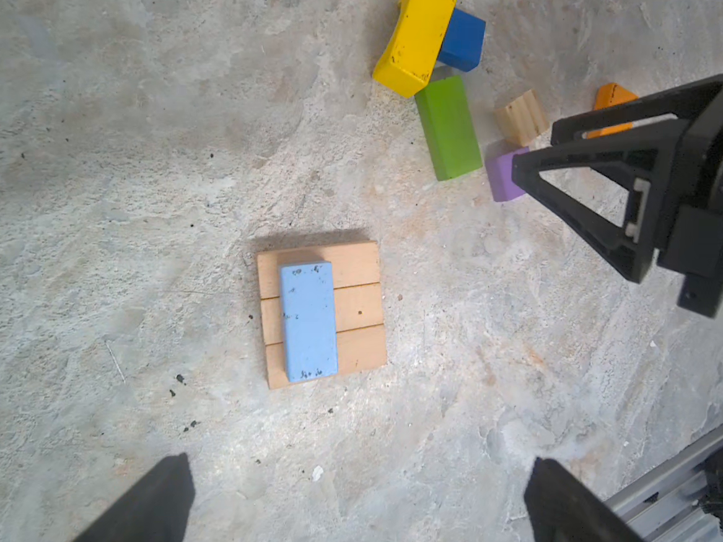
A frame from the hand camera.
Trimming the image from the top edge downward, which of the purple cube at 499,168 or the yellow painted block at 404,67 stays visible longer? the purple cube
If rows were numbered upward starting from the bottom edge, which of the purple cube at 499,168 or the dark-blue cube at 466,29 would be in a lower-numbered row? the purple cube
